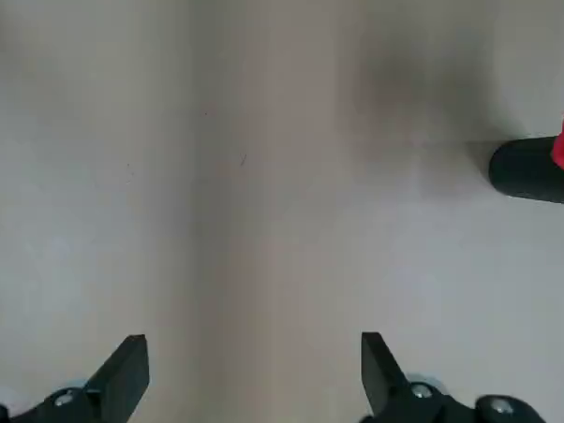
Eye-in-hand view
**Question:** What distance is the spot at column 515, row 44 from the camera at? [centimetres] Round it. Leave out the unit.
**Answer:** 59

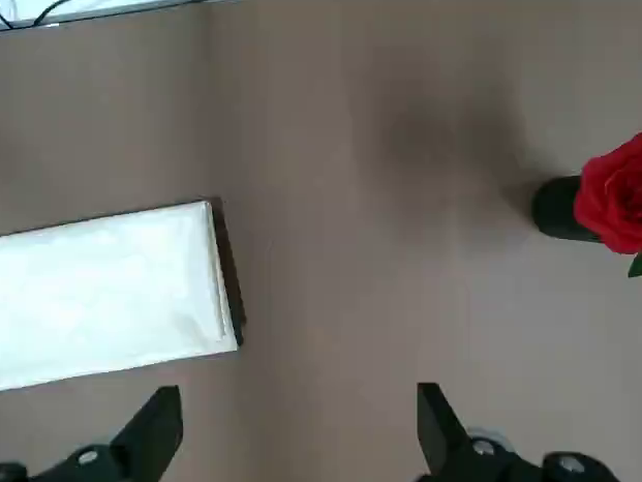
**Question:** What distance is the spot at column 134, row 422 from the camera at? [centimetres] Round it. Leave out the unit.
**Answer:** 11

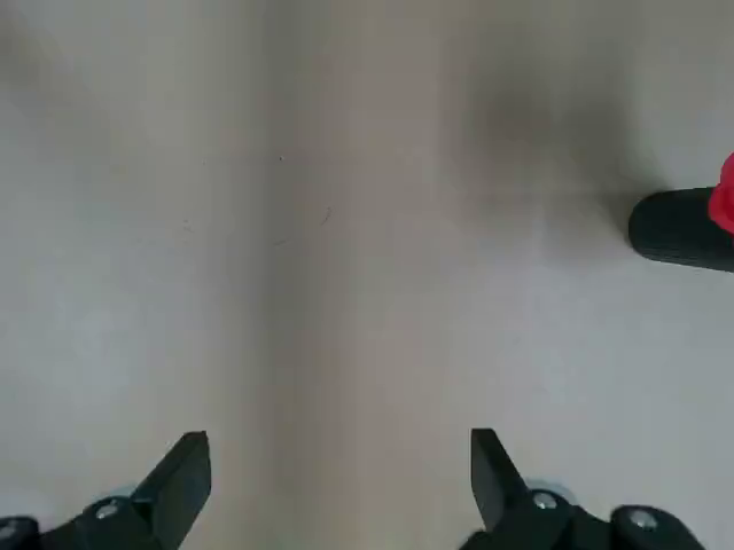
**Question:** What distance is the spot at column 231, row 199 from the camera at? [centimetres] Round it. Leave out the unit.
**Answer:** 60

